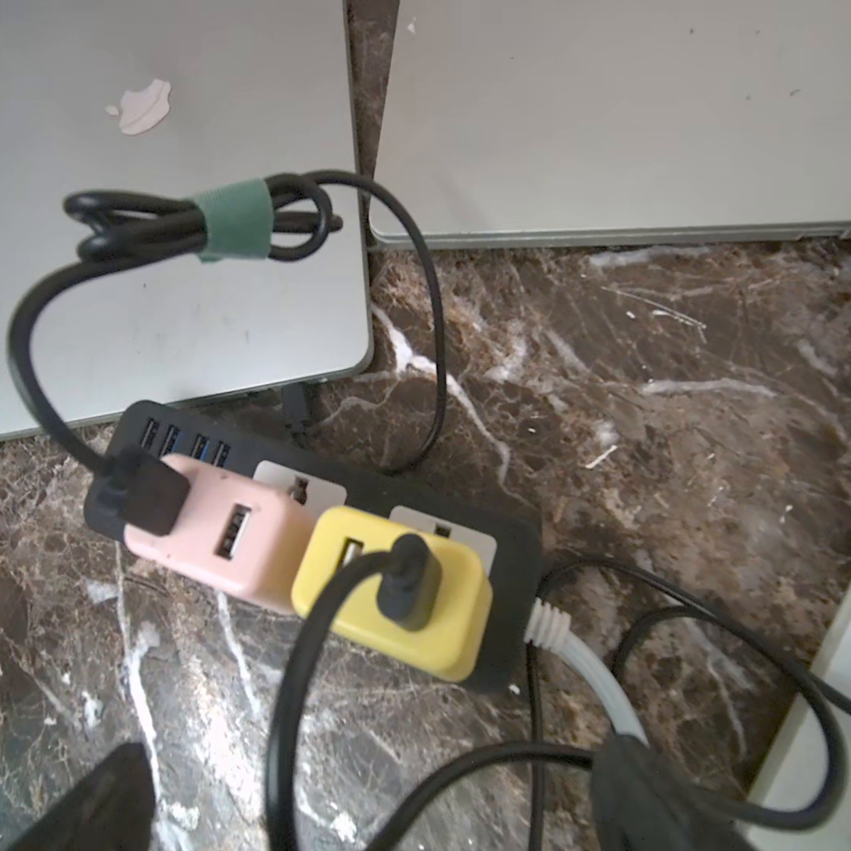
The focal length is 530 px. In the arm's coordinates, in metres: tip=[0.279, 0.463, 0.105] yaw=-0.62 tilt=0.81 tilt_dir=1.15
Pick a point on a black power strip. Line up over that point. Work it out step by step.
Black power strip: at (324, 483)
Spot straight below the gripper: (430, 717)
Error right in the picture ≈ -0.030 m
Error up in the picture ≈ 0.067 m
Picture right, in the arm's axes = (cos(yaw), sin(yaw)) = (cos(-0.62), sin(-0.62)) = (0.814, -0.581)
Picture up, in the arm's axes = (-sin(yaw), cos(yaw)) = (0.581, 0.814)
Move = error right * picture right + error up * picture up = -0.030 * (0.814, -0.581) + 0.067 * (0.581, 0.814) = (0.015, 0.072) m
Target = tip + move = (0.279, 0.463) + (0.015, 0.072) = (0.294, 0.535) m
Length of the move = sqrt(0.015^2 + 0.072^2) = 0.074 m
Lined up to begin with (within 0.02 m)? 0.074 >= 0.02, so no
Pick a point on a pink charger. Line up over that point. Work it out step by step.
Pink charger: at (235, 542)
Spot straight below the gripper: (430, 717)
Error right in the picture ≈ -0.038 m
Error up in the picture ≈ 0.042 m
Picture right, in the arm's axes = (cos(yaw), sin(yaw)) = (cos(-0.62), sin(-0.62)) = (0.814, -0.581)
Picture up, in the arm's axes = (-sin(yaw), cos(yaw)) = (0.581, 0.814)
Move = error right * picture right + error up * picture up = -0.038 * (0.814, -0.581) + 0.042 * (0.581, 0.814) = (-0.007, 0.056) m
Target = tip + move = (0.279, 0.463) + (-0.007, 0.056) = (0.272, 0.519) m
Length of the move = sqrt((-0.007)^2 + 0.056^2) = 0.056 m
Lined up to begin with (within 0.02 m)? 0.056 >= 0.02, so no
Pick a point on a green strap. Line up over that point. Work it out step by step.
Green strap: at (235, 206)
Spot straight below the gripper: (430, 717)
Error right in the picture ≈ -0.031 m
Error up in the picture ≈ 0.108 m
Picture right, in the arm's axes = (cos(yaw), sin(yaw)) = (cos(-0.62), sin(-0.62)) = (0.814, -0.581)
Picture up, in the arm's axes = (-sin(yaw), cos(yaw)) = (0.581, 0.814)
Move = error right * picture right + error up * picture up = -0.031 * (0.814, -0.581) + 0.108 * (0.581, 0.814) = (0.038, 0.106) m
Target = tip + move = (0.279, 0.463) + (0.038, 0.106) = (0.317, 0.569) m
Length of the move = sqrt(0.038^2 + 0.106^2) = 0.113 m
Lined up to begin with (within 0.02 m)? 0.113 >= 0.02, so no
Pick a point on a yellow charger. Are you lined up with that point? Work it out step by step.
Yellow charger: at (350, 533)
Spot straight below the gripper: (430, 717)
Error right in the picture ≈ -0.008 m
Error up in the picture ≈ 0.042 m
Picture right, in the arm's axes = (cos(yaw), sin(yaw)) = (cos(-0.62), sin(-0.62)) = (0.814, -0.581)
Picture up, in the arm's axes = (-sin(yaw), cos(yaw)) = (0.581, 0.814)
Move = error right * picture right + error up * picture up = -0.008 * (0.814, -0.581) + 0.042 * (0.581, 0.814) = (0.018, 0.039) m
Target = tip + move = (0.279, 0.463) + (0.018, 0.039) = (0.297, 0.502) m
Length of the move = sqrt(0.018^2 + 0.039^2) = 0.043 m
Lined up (within 0.02 m)? 0.043 >= 0.02, so no
